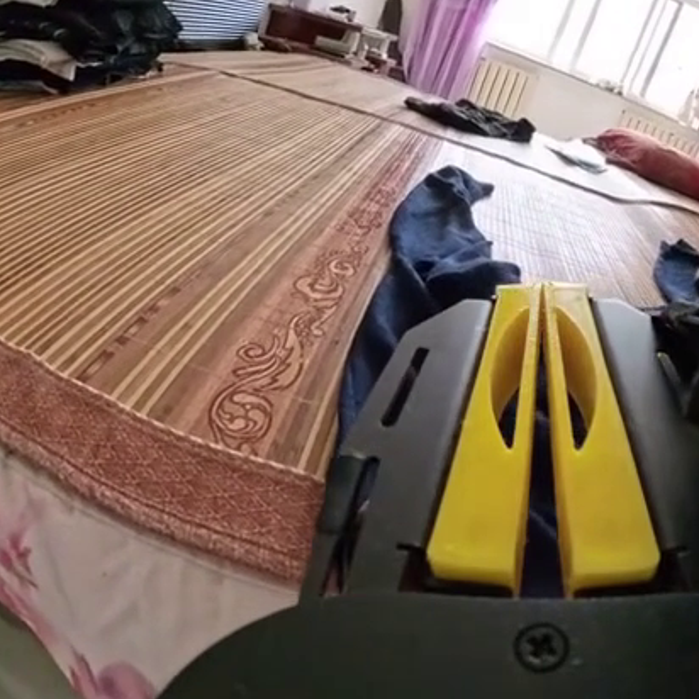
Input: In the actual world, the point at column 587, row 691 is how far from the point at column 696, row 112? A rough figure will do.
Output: 235 inches or so.
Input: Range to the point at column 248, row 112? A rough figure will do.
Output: Around 46 inches.
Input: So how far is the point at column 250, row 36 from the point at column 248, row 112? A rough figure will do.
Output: Around 78 inches, point to point.
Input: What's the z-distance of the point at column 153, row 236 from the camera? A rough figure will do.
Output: Around 24 inches.
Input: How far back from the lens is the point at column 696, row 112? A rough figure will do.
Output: I'd say 153 inches.
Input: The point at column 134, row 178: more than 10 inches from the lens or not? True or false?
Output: True.
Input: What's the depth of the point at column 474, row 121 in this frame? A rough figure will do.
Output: 67 inches from the camera.
